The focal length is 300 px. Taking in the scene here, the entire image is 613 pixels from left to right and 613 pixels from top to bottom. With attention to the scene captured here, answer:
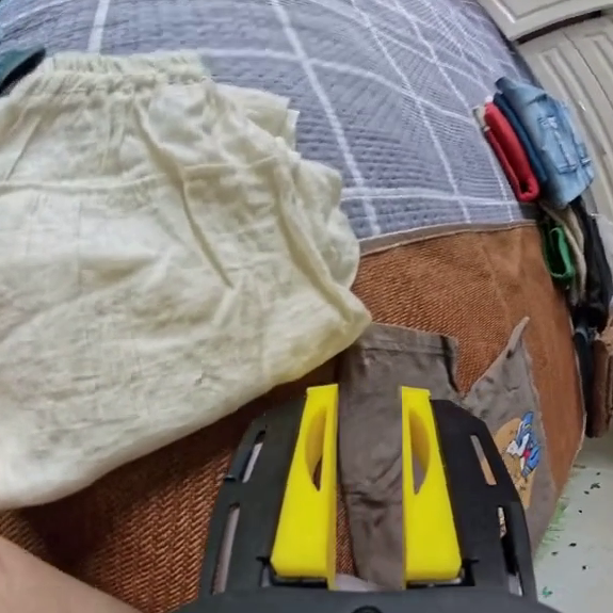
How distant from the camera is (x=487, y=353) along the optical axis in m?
0.615

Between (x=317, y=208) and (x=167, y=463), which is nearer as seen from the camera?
(x=167, y=463)

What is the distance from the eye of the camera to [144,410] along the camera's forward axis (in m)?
0.222

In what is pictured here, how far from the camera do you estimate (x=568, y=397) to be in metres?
0.957

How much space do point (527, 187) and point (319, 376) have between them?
1.121 meters

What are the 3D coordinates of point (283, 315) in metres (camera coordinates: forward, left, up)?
(0.314, 0.024, -0.008)

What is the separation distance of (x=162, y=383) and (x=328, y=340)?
17.8 centimetres

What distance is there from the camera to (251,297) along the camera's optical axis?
0.973 feet

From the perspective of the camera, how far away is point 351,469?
36.6 cm

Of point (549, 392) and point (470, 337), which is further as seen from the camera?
point (549, 392)

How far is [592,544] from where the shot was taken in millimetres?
1210

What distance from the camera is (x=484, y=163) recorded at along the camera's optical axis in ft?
2.815

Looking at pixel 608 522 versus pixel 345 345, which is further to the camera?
pixel 608 522

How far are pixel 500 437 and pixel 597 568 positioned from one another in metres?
2.572

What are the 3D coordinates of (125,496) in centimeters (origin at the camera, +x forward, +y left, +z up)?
(22.7, 18.8, -16.4)

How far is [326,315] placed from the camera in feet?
1.090

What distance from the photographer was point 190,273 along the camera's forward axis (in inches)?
10.57

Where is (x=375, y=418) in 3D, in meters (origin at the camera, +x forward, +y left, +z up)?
(0.408, -0.100, -0.162)

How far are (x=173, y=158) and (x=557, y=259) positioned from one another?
1330mm

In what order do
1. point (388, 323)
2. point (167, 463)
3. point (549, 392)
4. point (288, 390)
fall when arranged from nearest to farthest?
1. point (167, 463)
2. point (288, 390)
3. point (388, 323)
4. point (549, 392)

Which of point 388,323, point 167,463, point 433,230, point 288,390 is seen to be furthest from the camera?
point 433,230

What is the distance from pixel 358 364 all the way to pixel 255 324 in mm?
179

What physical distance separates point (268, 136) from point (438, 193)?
1.505 feet
